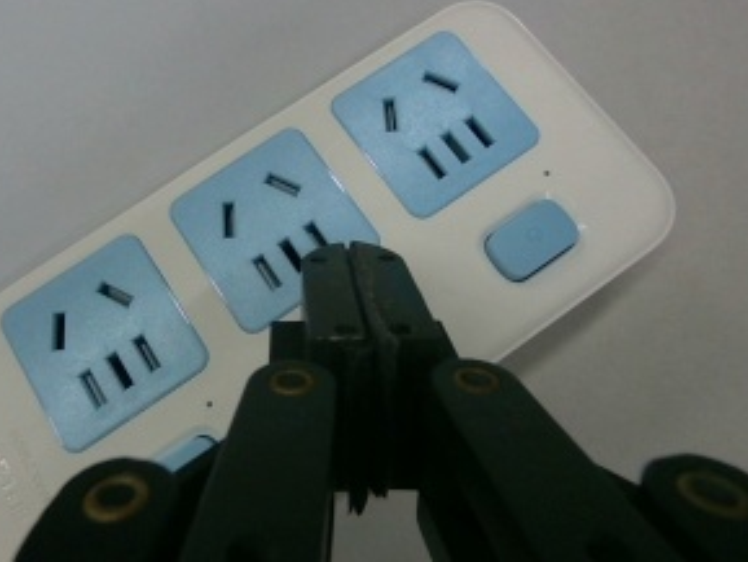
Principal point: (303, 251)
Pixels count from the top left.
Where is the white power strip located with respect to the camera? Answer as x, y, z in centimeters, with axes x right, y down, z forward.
[6.1, -2.1, 12.0]
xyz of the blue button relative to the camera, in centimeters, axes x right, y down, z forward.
[4.7, -0.3, 11.4]
